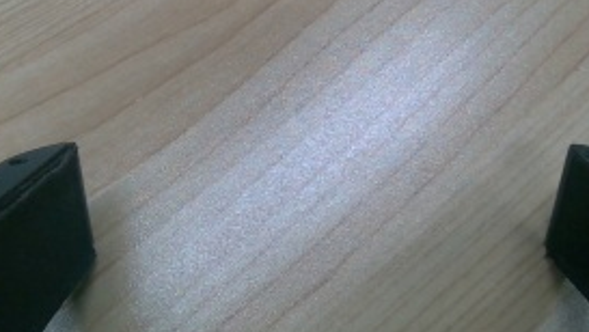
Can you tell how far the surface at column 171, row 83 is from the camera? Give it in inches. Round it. 4 inches
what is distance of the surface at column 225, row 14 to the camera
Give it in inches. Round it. 5 inches
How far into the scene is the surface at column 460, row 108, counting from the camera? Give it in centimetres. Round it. 11 centimetres
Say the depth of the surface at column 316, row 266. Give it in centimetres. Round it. 10 centimetres
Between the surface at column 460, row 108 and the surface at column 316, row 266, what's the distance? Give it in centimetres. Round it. 5 centimetres
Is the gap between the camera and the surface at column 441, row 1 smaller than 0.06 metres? nope
